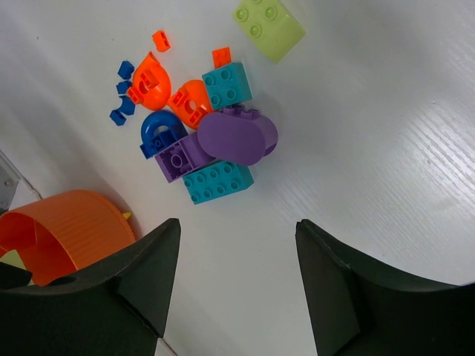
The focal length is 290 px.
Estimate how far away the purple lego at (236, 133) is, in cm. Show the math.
Real size ≈ 6.7 cm
Endpoints: (200, 123), (276, 144)
Apparent size = √((276 − 200)² + (144 − 123)²) = 79 px
Depth = focal length × real size ÷ apparent size = 290 × 6.7 ÷ 79 = 24.6 cm
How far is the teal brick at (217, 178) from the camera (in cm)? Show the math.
Real size ≈ 3.2 cm
Endpoints: (213, 164), (223, 196)
Apparent size = √((223 − 213)² + (196 − 164)²) = 34 px
Depth = focal length × real size ÷ apparent size = 290 × 3.2 ÷ 34 = 27.3 cm
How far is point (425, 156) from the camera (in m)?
0.214
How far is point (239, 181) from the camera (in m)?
0.265
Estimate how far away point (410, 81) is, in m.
0.203
